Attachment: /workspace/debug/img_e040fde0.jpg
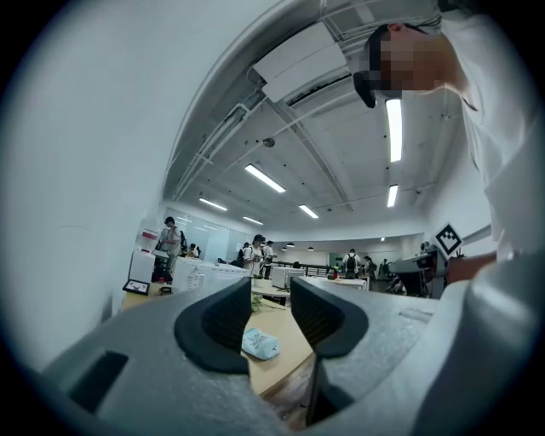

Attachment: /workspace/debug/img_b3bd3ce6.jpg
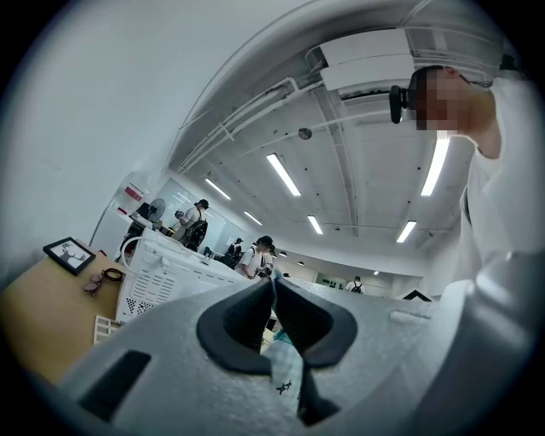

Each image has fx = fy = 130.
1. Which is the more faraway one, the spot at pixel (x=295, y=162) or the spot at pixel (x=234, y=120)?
The spot at pixel (x=295, y=162) is further away.
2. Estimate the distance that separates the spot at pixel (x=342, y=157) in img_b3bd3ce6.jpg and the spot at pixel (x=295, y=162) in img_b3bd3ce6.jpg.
I get 1.21 m.
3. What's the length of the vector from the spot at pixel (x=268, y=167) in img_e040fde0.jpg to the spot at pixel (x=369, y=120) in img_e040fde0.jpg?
It's about 2.77 m.
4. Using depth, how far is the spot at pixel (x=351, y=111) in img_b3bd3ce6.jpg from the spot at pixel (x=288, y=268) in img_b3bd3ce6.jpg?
My estimate is 5.85 m.
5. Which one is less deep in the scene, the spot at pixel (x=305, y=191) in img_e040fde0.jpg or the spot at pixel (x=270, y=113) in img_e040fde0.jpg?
It looks like the spot at pixel (x=270, y=113) in img_e040fde0.jpg is nearer.
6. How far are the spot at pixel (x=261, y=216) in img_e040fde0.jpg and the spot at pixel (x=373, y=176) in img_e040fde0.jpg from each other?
That's roughly 5.01 m.
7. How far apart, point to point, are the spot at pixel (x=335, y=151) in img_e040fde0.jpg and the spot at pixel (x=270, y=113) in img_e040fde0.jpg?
Around 1.64 m, point to point.
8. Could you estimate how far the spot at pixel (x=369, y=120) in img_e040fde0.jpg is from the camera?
It's roughly 1.71 m from the lens.
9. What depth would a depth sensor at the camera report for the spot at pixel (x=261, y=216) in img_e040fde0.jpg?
I'd say 6.51 m.
